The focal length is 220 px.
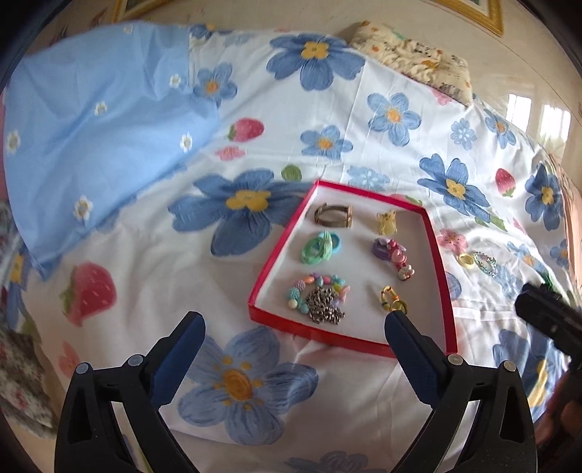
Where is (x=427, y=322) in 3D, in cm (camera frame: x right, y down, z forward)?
(15.3, 8.5, 21.6)

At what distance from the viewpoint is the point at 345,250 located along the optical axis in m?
0.30

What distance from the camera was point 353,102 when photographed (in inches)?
20.43

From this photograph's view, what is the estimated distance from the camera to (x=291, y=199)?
38.2cm

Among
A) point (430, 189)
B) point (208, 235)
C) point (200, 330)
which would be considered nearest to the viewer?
point (200, 330)

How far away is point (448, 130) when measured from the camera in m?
0.52

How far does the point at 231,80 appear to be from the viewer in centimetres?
53.1

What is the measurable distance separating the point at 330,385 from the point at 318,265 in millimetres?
145

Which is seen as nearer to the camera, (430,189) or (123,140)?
(123,140)

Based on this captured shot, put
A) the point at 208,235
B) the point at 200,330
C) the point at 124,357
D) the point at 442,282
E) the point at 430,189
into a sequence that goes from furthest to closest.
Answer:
the point at 430,189, the point at 208,235, the point at 442,282, the point at 124,357, the point at 200,330

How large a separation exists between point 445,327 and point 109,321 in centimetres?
38.3

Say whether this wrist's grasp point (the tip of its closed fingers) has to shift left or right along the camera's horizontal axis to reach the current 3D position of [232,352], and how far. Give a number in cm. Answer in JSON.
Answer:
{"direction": "left", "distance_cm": 6.0}

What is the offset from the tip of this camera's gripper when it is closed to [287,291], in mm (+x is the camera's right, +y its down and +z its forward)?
(-7, 11, 107)

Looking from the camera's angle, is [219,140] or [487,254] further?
[219,140]

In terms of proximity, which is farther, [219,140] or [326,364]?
[219,140]

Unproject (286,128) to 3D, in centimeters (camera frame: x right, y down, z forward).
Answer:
(-2.4, -35.0, 58.8)

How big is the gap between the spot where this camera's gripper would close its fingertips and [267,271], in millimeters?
110

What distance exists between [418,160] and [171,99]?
30.67 inches

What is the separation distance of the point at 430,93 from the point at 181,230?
763 millimetres

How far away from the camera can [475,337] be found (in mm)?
198

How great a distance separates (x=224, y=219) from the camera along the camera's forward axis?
35.4 centimetres

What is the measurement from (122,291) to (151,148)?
349mm

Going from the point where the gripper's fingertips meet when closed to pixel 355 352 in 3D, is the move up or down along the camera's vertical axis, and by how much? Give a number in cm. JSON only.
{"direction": "down", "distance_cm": 6.2}

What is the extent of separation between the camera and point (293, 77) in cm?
50.4

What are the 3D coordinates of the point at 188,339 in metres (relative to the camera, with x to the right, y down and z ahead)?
(-0.047, 0.040, 0.085)

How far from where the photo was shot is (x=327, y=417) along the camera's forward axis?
0.490 feet

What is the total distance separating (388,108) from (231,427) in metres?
0.75
